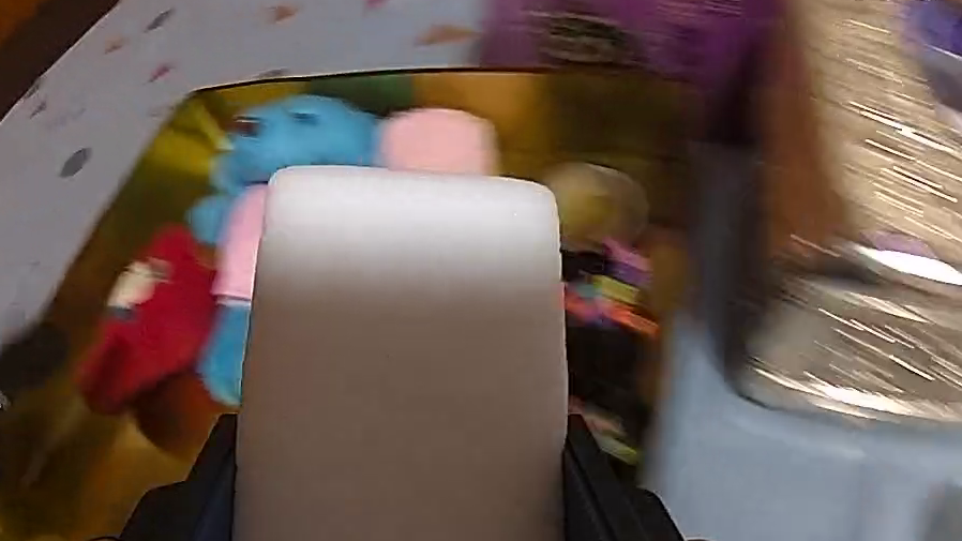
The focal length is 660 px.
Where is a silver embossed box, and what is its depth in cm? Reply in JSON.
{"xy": [940, 241], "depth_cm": 11.6}
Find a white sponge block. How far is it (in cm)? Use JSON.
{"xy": [404, 386], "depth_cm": 10.8}
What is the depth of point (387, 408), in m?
0.106
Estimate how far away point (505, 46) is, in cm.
27.8
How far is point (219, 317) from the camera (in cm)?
27.9
